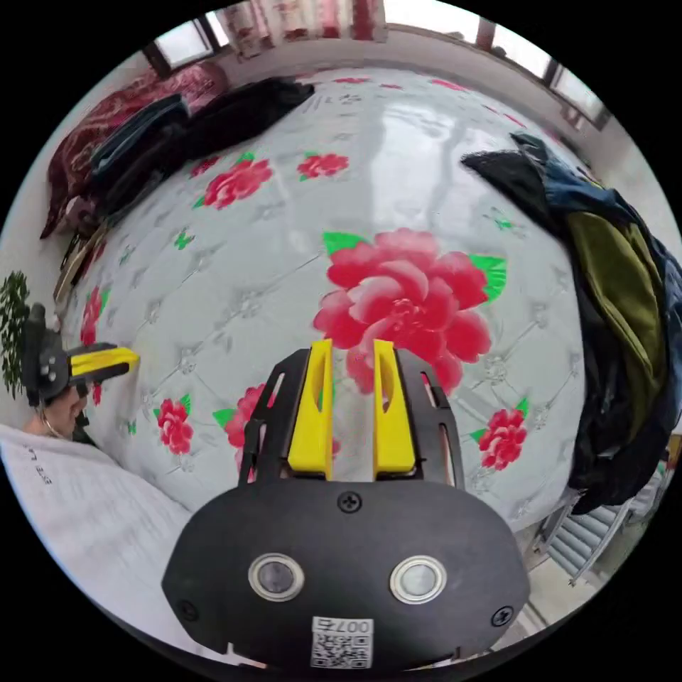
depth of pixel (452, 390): 196 mm
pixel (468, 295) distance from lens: 207 mm
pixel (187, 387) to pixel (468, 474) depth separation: 46 mm
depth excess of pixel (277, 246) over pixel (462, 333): 33 mm
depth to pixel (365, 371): 208 mm
